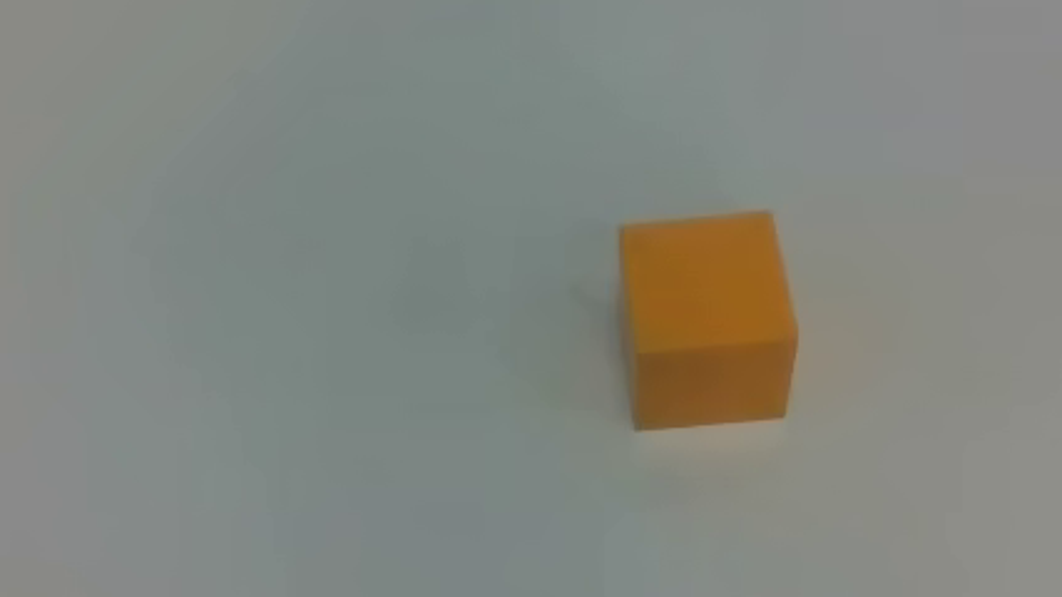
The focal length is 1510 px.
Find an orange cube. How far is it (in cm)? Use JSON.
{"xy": [710, 312], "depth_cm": 36.3}
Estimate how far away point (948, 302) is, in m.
0.402
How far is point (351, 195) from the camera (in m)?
0.438
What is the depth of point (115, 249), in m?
0.433
